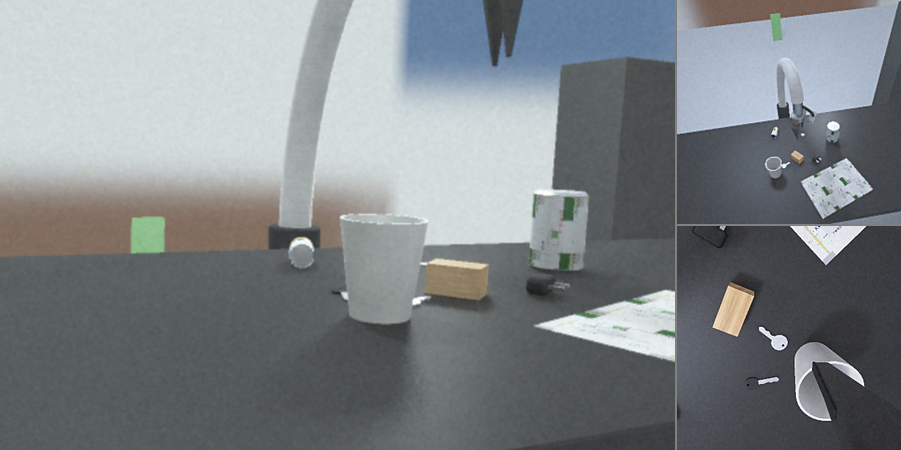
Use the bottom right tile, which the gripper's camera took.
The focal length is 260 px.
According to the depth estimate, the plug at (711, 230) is 31.2 centimeters from the camera.
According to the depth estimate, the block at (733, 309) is 33.8 centimeters from the camera.
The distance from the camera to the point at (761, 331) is 38.7 centimeters.
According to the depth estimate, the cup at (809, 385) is 39.9 centimeters from the camera.
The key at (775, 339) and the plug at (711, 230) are 18.0 centimeters apart.
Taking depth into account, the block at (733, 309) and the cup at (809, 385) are 16.3 centimeters apart.
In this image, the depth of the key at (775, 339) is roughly 39.4 centimeters.
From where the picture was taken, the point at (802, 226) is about 34.6 centimeters away.
